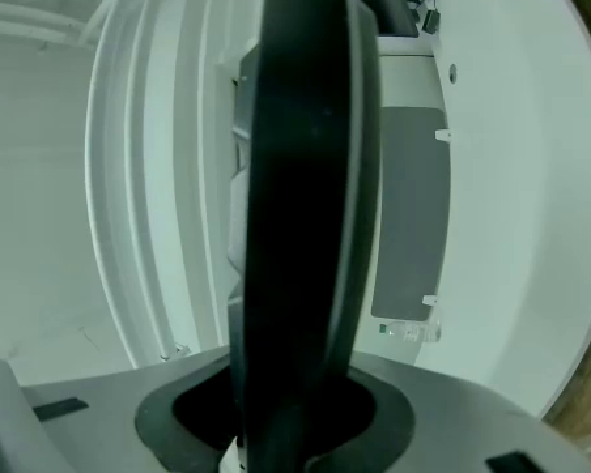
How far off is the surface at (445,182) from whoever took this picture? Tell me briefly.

0.648 m or so.

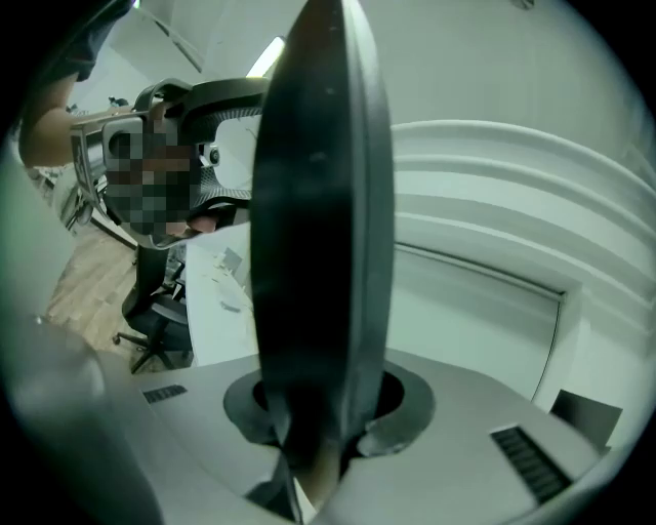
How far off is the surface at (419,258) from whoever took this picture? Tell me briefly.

1.136 m or so.

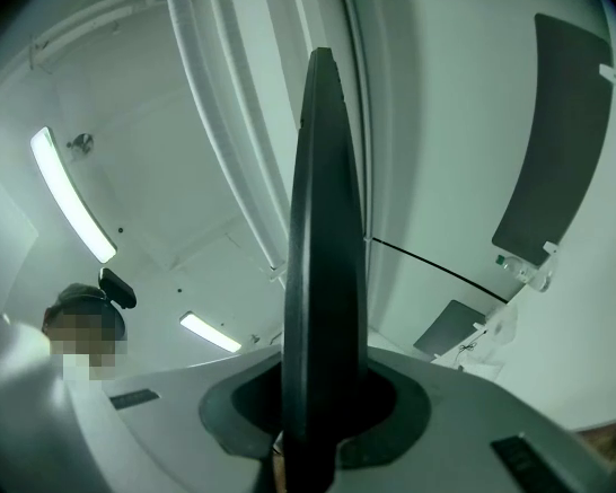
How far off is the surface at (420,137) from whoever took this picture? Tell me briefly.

0.743 m or so.

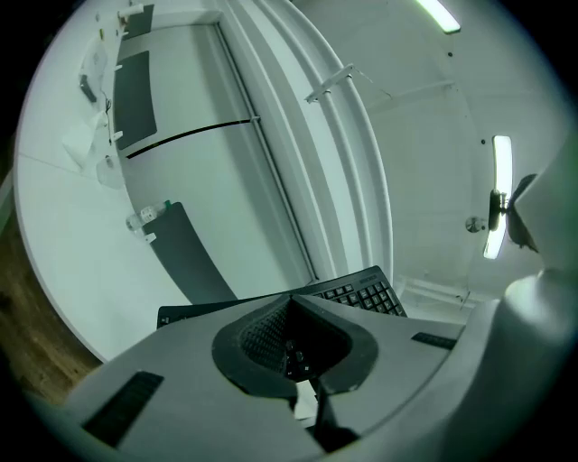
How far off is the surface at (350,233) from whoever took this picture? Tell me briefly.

1.321 m or so.

